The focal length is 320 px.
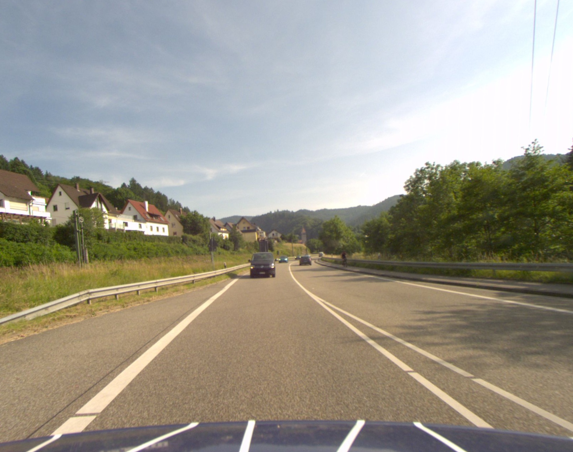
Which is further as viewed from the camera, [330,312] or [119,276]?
[119,276]

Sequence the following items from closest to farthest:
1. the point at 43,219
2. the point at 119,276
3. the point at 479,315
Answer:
the point at 479,315 → the point at 119,276 → the point at 43,219

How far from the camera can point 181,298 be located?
1329cm

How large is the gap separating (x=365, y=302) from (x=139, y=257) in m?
47.0

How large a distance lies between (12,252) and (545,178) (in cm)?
4470

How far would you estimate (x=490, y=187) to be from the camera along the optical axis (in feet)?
73.7

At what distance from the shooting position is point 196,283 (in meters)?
18.2

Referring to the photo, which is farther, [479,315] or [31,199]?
[31,199]

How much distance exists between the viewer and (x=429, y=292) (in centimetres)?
1362

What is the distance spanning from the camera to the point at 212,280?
64.5 feet

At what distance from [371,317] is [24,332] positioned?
8.50 m

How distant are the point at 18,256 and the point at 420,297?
3698 centimetres

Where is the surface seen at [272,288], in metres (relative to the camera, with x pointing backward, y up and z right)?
(-16.84, -3.36, -0.82)

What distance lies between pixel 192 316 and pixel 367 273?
17996mm

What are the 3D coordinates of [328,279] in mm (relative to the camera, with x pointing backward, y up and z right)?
(-21076, -3562, 2570)

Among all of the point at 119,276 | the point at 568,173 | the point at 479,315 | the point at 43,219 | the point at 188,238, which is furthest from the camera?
the point at 188,238

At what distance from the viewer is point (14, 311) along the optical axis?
27.2 ft

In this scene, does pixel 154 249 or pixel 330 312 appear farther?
pixel 154 249

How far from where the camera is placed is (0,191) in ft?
140

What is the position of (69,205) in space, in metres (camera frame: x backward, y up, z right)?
(-59.53, 4.03, -42.74)

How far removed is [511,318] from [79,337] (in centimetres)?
1044

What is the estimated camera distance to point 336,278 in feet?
70.6

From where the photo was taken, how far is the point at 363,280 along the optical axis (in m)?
19.7
